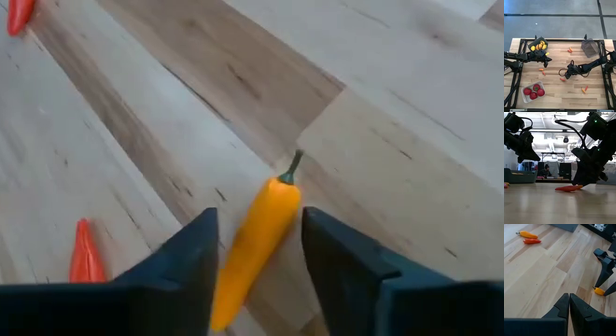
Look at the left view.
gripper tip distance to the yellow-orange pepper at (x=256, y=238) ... 0.8 centimetres
